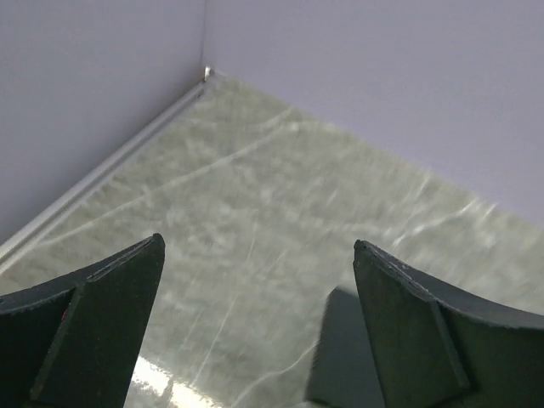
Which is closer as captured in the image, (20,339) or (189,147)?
(20,339)

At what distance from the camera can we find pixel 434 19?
1.213 ft

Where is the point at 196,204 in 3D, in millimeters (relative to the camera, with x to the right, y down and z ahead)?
(-82, -2, 370)

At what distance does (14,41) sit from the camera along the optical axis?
10.06 inches

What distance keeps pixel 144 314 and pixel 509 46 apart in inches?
17.36

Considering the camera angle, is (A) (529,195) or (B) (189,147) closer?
(B) (189,147)

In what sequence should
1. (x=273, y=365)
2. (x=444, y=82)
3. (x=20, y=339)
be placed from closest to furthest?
1. (x=20, y=339)
2. (x=273, y=365)
3. (x=444, y=82)

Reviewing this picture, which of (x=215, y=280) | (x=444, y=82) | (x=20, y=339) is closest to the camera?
(x=20, y=339)

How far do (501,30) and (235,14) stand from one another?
0.327 meters

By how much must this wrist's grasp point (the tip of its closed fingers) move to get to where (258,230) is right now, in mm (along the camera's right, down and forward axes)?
(-7, 9, 219)

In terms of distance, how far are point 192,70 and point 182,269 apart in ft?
1.106

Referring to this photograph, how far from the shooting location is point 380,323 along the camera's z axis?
0.374ft

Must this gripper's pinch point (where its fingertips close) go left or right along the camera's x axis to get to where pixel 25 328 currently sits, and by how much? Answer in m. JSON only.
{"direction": "left", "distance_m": 0.044}

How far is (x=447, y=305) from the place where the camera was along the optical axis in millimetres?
77

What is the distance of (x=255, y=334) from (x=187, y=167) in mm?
209

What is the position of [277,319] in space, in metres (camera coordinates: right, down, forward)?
(0.006, 0.107, 0.313)

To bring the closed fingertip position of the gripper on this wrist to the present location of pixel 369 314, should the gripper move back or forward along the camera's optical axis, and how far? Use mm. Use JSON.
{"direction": "back", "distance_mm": 23}

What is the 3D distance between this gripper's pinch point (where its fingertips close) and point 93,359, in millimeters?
76

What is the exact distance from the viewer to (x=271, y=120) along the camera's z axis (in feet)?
1.597

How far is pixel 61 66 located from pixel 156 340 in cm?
26.1

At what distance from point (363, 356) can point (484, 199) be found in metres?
0.340

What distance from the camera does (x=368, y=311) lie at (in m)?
0.127

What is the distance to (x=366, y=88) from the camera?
0.458m

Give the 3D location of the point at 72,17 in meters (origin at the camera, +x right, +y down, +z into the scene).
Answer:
(-0.174, -0.166, 0.289)

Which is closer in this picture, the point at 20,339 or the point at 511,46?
the point at 20,339

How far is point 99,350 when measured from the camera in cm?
9.5

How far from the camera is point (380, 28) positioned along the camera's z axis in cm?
40.0
